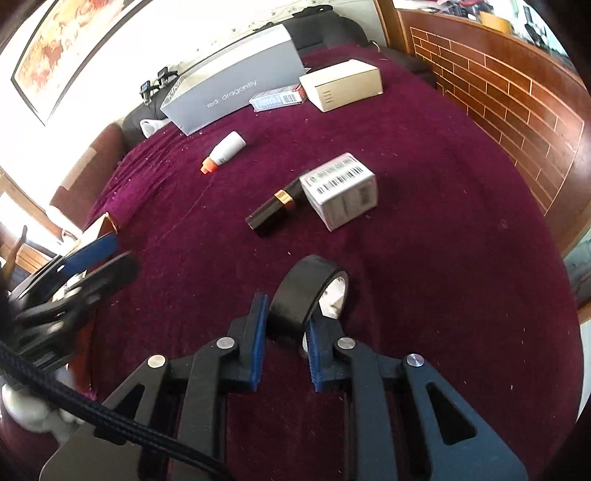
Find the distance between the small white barcoded box at <340, 189> and the camera. (in meters) Tell me briefly.
0.149 meters.

Range to the white bottle at <225, 150>? (in meters) Tell me briefly.
0.279 meters or so.

Is the maroon cloth at <443, 296> at less than 0.06 meters from the camera? Yes or no?
No.

What's the straight distance from the beige carton at <344, 85> over to the maroon cloth at <443, 296>? (in meters) Tell me briefly.
I get 0.273 meters.

what's the real distance the black lipstick tube at <275, 209> to the point at <149, 131>
(in meters) Tell me briefly.
Close to 1.392 meters.

Which is closer to where the photo was taken from, the beige carton at <344, 85> or the flat blue-and-white pack at <277, 98>? Tell me briefly.
the beige carton

